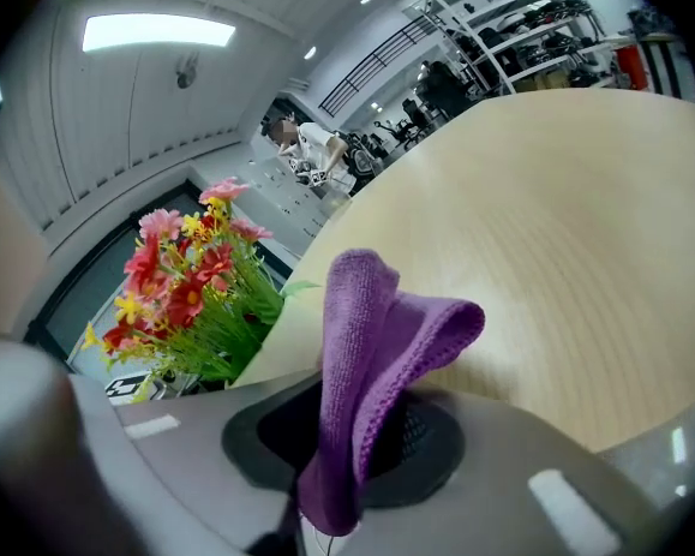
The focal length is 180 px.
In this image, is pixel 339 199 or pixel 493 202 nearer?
pixel 493 202

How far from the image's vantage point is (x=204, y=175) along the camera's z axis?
197.4 centimetres

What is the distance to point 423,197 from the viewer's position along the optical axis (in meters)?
0.32

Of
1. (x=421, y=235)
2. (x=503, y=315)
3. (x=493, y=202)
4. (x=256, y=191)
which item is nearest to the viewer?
(x=503, y=315)

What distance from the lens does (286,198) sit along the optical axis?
7.426 ft

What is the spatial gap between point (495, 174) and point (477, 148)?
154 millimetres

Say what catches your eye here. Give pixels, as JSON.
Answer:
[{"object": "folded purple cloth", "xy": [372, 336]}]

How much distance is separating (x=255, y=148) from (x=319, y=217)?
2084 mm

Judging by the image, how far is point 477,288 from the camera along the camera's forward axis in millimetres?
128

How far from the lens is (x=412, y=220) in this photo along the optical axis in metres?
0.29

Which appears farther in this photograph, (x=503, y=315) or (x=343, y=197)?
(x=343, y=197)

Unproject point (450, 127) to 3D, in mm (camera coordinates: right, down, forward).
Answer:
(373, -551, 502)

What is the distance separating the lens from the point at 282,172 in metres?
2.41

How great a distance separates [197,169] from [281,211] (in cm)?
147.3

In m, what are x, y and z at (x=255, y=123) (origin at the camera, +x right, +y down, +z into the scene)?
(-1.607, -2.699, 2.423)

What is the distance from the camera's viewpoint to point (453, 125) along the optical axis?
500 millimetres

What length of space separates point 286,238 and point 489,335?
2513 mm

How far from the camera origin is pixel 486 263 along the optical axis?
5.26 inches
